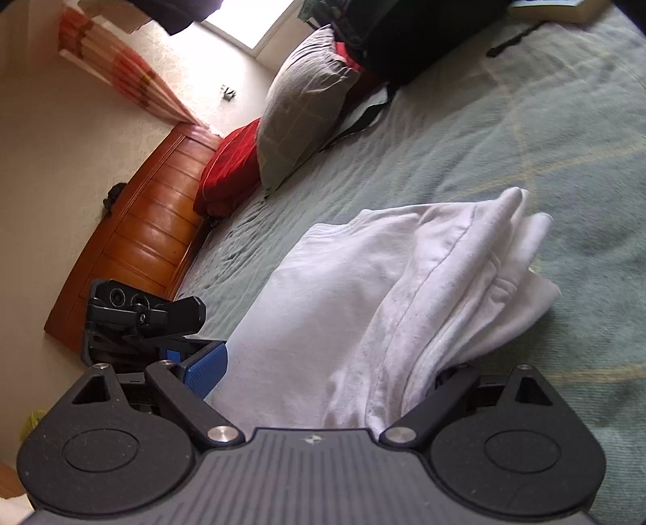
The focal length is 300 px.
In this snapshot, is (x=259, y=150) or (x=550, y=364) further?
(x=259, y=150)

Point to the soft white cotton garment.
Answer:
[403, 282]

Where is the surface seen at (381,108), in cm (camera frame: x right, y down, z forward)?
(12.7, -30.9, 48.6)

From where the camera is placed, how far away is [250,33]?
1964 millimetres

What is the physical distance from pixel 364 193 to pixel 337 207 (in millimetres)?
56

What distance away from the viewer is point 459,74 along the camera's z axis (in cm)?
32.7

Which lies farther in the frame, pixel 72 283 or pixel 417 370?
pixel 72 283

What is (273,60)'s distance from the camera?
2.16 meters

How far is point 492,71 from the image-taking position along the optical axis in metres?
0.26

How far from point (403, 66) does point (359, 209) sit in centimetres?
32.8

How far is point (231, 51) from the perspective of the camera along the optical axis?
2.05 meters

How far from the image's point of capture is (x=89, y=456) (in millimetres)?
38

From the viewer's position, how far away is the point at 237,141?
1231 millimetres

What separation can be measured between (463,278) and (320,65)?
74.1 cm

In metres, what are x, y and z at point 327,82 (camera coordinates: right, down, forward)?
(0.033, -0.436, 0.578)

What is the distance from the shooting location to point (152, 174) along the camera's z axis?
144.1 cm

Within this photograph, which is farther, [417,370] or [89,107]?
[89,107]

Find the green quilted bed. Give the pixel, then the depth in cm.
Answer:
[504, 133], 21.1 cm

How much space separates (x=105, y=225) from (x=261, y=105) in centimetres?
156.2
